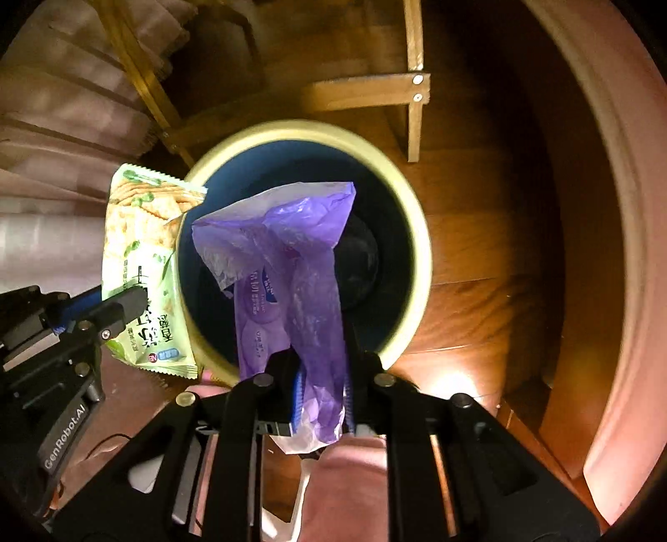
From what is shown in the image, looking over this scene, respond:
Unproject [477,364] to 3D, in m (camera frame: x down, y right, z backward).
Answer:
(0.185, 0.268, -0.379)

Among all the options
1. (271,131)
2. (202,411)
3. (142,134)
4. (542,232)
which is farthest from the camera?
(142,134)

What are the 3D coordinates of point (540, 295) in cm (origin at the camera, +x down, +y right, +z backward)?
(6.3, 38.4, -34.4)

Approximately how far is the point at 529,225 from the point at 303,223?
44.2 cm

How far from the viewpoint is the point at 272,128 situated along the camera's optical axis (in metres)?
0.191

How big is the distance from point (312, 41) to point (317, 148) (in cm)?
45.1

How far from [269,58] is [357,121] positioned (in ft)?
0.940

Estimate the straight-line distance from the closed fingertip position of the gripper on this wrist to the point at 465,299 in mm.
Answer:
340

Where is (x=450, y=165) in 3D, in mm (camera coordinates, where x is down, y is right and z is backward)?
(-159, 205, -377)

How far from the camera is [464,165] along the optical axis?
14.64 inches

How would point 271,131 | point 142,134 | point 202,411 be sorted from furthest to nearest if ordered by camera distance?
point 142,134
point 271,131
point 202,411

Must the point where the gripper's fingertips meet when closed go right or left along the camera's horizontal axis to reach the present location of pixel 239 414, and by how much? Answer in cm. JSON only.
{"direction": "left", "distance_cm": 2.4}

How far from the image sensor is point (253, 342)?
105 millimetres

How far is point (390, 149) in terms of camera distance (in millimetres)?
396

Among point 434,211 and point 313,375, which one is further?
point 434,211

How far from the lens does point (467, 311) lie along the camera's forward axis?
0.381m

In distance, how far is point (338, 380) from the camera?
8.7 cm

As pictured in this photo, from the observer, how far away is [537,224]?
1.121ft

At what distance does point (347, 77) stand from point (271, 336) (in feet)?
0.983

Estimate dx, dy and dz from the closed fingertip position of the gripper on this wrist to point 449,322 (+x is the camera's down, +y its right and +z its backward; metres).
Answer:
(0.066, 0.202, -0.259)

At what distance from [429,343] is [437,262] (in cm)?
13.7

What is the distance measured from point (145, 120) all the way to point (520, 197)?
0.739 m

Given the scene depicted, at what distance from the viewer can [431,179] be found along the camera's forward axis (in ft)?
1.265

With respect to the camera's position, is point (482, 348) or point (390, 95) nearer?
point (390, 95)

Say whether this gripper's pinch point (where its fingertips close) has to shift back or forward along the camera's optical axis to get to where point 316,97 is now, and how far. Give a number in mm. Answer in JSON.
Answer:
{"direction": "forward", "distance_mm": 151}

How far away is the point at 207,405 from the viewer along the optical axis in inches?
2.50
